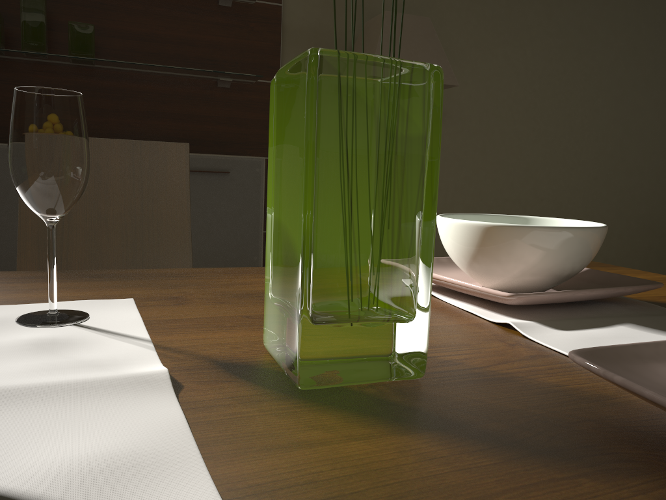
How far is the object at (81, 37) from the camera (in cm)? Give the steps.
Edge pixels: (81, 22), (81, 56)
Real size: about 15.5 cm
Apparent size = 56 - 22 = 34 px
Focal length: about 580 px
Distance from the camera = focal length * real size / apparent size = 580 * 15.5 / 34 = 264.4 cm
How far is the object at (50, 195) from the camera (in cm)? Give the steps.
Edge pixels: (49, 87), (47, 327)
Real size: about 24.4 cm
Apparent size = sqrt((49 - 47)^2 + (327 - 87)^2) = 240 px
Distance from the camera = focal length * real size / apparent size = 580 * 24.4 / 240 = 59.0 cm
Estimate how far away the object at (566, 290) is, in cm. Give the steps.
Edge pixels: (433, 269), (662, 286)
Real size: about 33.3 cm
Apparent size = sqrt((662 - 433)^2 + (286 - 269)^2) = 230 px
Distance from the camera = focal length * real size / apparent size = 580 * 33.3 / 230 = 84.0 cm
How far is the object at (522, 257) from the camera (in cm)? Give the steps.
Edge pixels: (436, 223), (606, 233)
Real size: about 24.7 cm
Apparent size = sqrt((606 - 436)^2 + (233 - 223)^2) = 170 px
Distance from the camera = focal length * real size / apparent size = 580 * 24.7 / 170 = 84.3 cm
